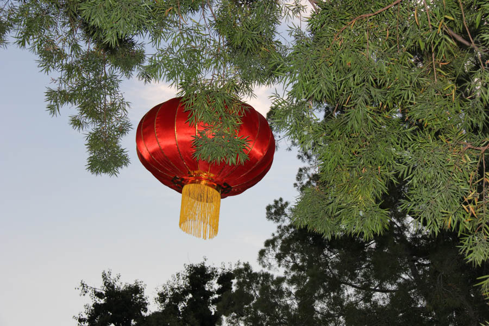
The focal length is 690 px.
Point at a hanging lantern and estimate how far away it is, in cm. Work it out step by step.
Location: (195, 174)
Edges: (137, 135), (252, 186)
Size in the image = sqrt((252 - 137)^2 + (186 - 135)^2) = 126 px
Physical size: about 45.0 cm
Distance from the camera = focal length * physical size / size in the image = 690 * 45.0 / 126 = 246.4 cm
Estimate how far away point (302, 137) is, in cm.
226.6
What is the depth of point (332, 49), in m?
2.083
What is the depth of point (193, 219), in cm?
244.6
